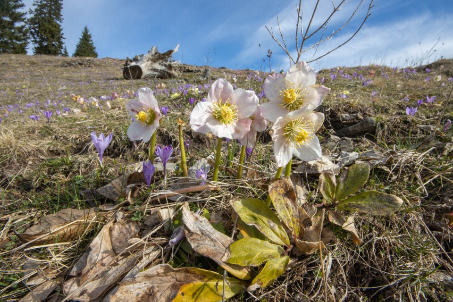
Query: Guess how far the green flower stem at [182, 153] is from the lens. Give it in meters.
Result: About 0.335m.
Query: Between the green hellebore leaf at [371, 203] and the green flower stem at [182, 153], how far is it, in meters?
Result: About 0.228m.
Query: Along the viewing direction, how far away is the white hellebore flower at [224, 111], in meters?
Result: About 0.276m.
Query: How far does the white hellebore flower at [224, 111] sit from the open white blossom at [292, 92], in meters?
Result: About 0.075m.
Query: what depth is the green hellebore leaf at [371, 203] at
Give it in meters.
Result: About 0.268m.
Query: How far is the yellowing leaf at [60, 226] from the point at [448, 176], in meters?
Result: About 0.499m.
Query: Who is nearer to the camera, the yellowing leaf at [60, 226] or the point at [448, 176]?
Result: The yellowing leaf at [60, 226].
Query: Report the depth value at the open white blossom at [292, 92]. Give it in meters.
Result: About 0.270m.
